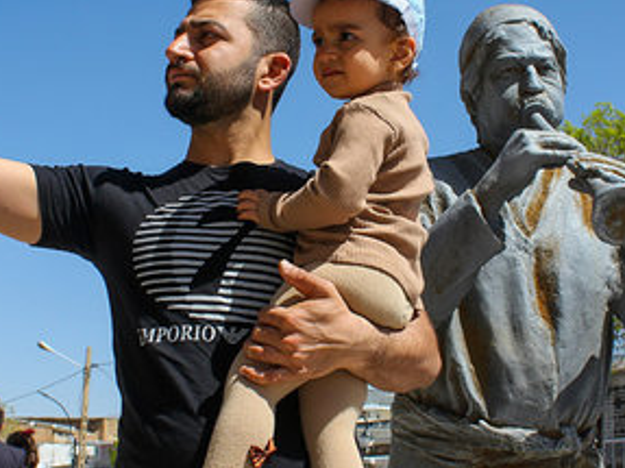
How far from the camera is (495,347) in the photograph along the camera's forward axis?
2.62 metres

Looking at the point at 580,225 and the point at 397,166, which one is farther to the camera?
the point at 580,225

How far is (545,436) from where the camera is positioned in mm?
2549

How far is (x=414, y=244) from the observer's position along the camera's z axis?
7.02ft

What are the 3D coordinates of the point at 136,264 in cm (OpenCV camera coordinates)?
(-36, 6, 217)

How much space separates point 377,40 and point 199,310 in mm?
753

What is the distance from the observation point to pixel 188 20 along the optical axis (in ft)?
7.62

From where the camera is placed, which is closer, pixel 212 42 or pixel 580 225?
pixel 212 42

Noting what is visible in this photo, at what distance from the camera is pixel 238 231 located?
2162mm

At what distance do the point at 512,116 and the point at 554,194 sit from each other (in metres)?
0.25

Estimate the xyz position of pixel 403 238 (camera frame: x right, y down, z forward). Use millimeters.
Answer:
(182, 8, 2111)

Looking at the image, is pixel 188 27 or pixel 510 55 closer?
pixel 188 27

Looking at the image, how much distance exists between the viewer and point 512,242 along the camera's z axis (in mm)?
2752

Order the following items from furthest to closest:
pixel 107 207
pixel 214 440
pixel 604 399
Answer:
pixel 604 399, pixel 107 207, pixel 214 440

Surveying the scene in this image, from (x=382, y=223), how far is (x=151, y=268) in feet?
1.56

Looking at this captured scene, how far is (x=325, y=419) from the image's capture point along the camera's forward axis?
78.9 inches

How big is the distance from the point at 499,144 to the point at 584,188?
0.46 metres

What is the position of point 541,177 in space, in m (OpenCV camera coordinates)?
(0.63, -0.16, 2.95)

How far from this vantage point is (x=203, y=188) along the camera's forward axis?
7.48 ft

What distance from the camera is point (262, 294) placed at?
2117 mm

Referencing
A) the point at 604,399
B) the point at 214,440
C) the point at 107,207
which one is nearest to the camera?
the point at 214,440

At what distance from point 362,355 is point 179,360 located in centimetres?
35

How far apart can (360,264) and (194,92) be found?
0.56 metres
